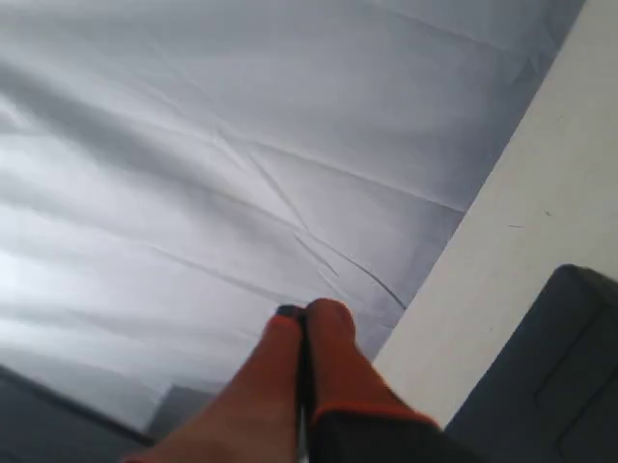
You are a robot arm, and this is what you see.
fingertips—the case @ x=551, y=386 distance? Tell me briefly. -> The fingertips are 32.1 centimetres from the case @ x=551, y=386.
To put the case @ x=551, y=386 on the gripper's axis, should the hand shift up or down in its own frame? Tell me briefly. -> It's down in the gripper's frame.
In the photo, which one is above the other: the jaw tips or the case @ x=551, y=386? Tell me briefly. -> In the photo, the jaw tips are above the case @ x=551, y=386.
